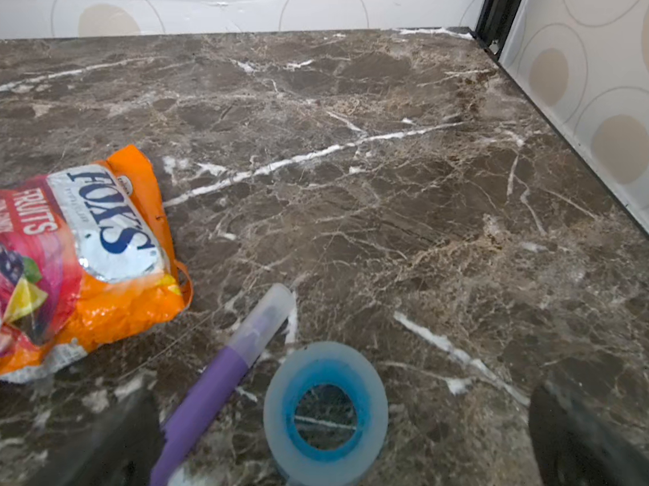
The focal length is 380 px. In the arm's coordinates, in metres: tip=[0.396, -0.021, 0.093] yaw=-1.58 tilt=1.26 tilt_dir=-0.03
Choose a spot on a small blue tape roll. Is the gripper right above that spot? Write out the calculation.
Small blue tape roll: at (326, 466)
Where the gripper would land: (334, 470)
Offset right in the image ≈ -0.003 m
Offset up in the image ≈ 0.001 m
Image right, in the arm's axes = (cos(yaw), sin(yaw)) = (cos(-1.58), sin(-1.58)) = (-0.009, -1.000)
Image up, in the arm's axes = (-sin(yaw), cos(yaw)) = (1.000, -0.009)
Move = offset right × image right + offset up × image up = -0.003 × (-0.009, -1.000) + 0.001 × (1.000, -0.009) = (0.001, 0.003) m
New position = tip + move = (0.396, -0.021) + (0.001, 0.003) = (0.397, -0.018) m
Length of the move = √(0.001² + 0.003²) = 0.003 m
Lined up (within 0.02 m)? 0.003 < 0.02, so yes
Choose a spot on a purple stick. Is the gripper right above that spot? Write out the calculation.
Purple stick: at (213, 381)
Where the gripper would land: (334, 470)
Offset right in the image ≈ -0.052 m
Offset up in the image ≈ 0.030 m
Image right, in the arm's axes = (cos(yaw), sin(yaw)) = (cos(-1.58), sin(-1.58)) = (-0.009, -1.000)
Image up, in the arm's axes = (-sin(yaw), cos(yaw)) = (1.000, -0.009)
Move = offset right × image right + offset up × image up = -0.052 × (-0.009, -1.000) + 0.030 × (1.000, -0.009) = (0.030, 0.052) m
New position = tip + move = (0.396, -0.021) + (0.030, 0.052) = (0.426, 0.031) m
Length of the move = √(0.030² + 0.052²) = 0.060 m
Lined up (within 0.02 m)? 0.060 ≥ 0.02, so no
